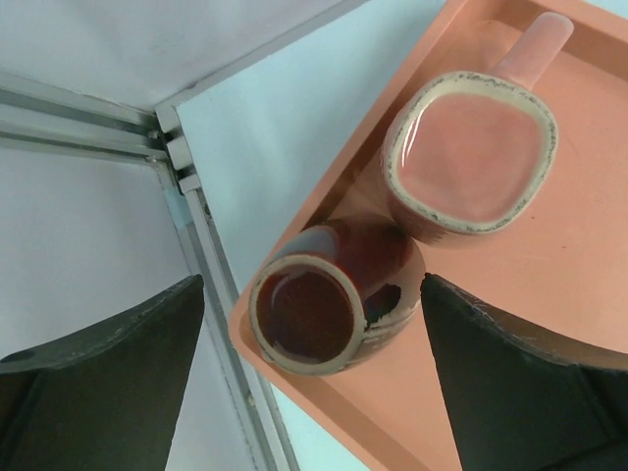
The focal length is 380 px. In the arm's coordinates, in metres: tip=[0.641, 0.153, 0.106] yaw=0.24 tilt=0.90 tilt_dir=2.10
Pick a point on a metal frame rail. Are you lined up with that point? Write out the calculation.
Metal frame rail: at (197, 207)
Spot straight below the gripper: (312, 284)
Gap right in the picture ≈ -0.126 m
Gap up in the picture ≈ 0.037 m
Picture right, in the arm's axes = (cos(yaw), sin(yaw)) = (cos(0.24), sin(0.24)) = (0.971, 0.238)
Picture up, in the arm's axes = (-sin(yaw), cos(yaw)) = (-0.238, 0.971)
Move = gap right × picture right + gap up × picture up = -0.126 × (0.971, 0.238) + 0.037 × (-0.238, 0.971) = (-0.131, 0.006) m
Target = tip + move = (0.641, 0.153) + (-0.131, 0.006) = (0.510, 0.159) m
Length of the move = √((-0.131)² + 0.006²) = 0.131 m
Lined up (within 0.02 m)? 0.131 ≥ 0.02, so no
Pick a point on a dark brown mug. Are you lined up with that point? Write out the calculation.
Dark brown mug: at (305, 320)
Spot straight below the gripper: (312, 284)
Gap right in the picture ≈ 0.005 m
Gap up in the picture ≈ -0.009 m
Picture right, in the arm's axes = (cos(yaw), sin(yaw)) = (cos(0.24), sin(0.24)) = (0.971, 0.238)
Picture up, in the arm's axes = (-sin(yaw), cos(yaw)) = (-0.238, 0.971)
Move = gap right × picture right + gap up × picture up = 0.005 × (0.971, 0.238) + (-0.009) × (-0.238, 0.971) = (0.007, -0.008) m
Target = tip + move = (0.641, 0.153) + (0.007, -0.008) = (0.648, 0.145) m
Length of the move = √(0.007² + (-0.008)²) = 0.011 m
Lined up (within 0.02 m)? 0.011 < 0.02, so yes
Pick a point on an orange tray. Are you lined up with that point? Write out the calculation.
Orange tray: at (549, 294)
Spot straight below the gripper: (312, 284)
Gap right in the picture ≈ 0.095 m
Gap up in the picture ≈ -0.012 m
Picture right, in the arm's axes = (cos(yaw), sin(yaw)) = (cos(0.24), sin(0.24)) = (0.971, 0.238)
Picture up, in the arm's axes = (-sin(yaw), cos(yaw)) = (-0.238, 0.971)
Move = gap right × picture right + gap up × picture up = 0.095 × (0.971, 0.238) + (-0.012) × (-0.238, 0.971) = (0.095, 0.011) m
Target = tip + move = (0.641, 0.153) + (0.095, 0.011) = (0.736, 0.164) m
Length of the move = √(0.095² + 0.011²) = 0.096 m
Lined up (within 0.02 m)? 0.096 ≥ 0.02, so no
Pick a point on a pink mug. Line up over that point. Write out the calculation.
Pink mug: at (472, 157)
Spot straight below the gripper: (312, 284)
Gap right in the picture ≈ 0.058 m
Gap up in the picture ≈ 0.042 m
Picture right, in the arm's axes = (cos(yaw), sin(yaw)) = (cos(0.24), sin(0.24)) = (0.971, 0.238)
Picture up, in the arm's axes = (-sin(yaw), cos(yaw)) = (-0.238, 0.971)
Move = gap right × picture right + gap up × picture up = 0.058 × (0.971, 0.238) + 0.042 × (-0.238, 0.971) = (0.046, 0.055) m
Target = tip + move = (0.641, 0.153) + (0.046, 0.055) = (0.687, 0.208) m
Length of the move = √(0.046² + 0.055²) = 0.072 m
Already lined up (within 0.02 m)? 0.072 ≥ 0.02, so no
